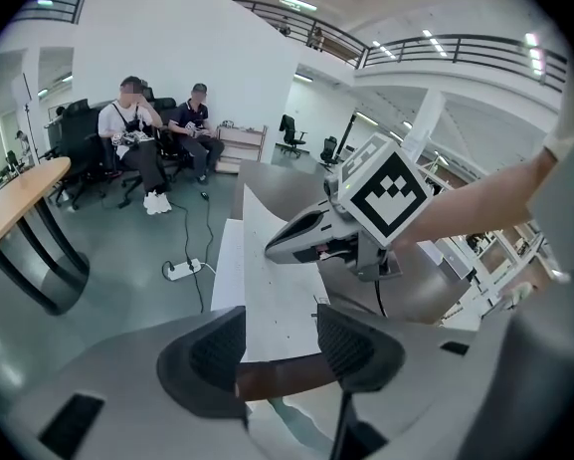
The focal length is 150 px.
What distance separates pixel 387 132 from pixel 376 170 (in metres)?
7.450

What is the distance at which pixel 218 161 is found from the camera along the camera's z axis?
7.319 ft

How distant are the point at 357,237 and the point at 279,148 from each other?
564.6 centimetres

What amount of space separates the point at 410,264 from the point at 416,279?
0.220ft

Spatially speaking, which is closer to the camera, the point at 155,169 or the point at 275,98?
the point at 155,169

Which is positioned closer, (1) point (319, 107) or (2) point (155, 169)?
(2) point (155, 169)

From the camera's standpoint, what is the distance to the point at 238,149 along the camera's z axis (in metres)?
2.229

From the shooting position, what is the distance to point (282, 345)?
0.169 meters

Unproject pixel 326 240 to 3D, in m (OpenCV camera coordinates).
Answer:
(0.039, 0.010, 0.146)

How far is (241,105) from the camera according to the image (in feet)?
5.982

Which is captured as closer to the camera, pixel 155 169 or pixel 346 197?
pixel 346 197

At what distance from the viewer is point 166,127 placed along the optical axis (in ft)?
3.861

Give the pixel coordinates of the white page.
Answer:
(273,270)

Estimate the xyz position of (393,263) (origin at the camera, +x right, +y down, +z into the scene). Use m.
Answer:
(0.141, 0.043, 0.174)

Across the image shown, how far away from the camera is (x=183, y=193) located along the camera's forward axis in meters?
1.591

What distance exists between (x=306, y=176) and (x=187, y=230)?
1.174 m

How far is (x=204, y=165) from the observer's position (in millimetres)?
1695

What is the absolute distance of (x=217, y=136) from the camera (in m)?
1.971
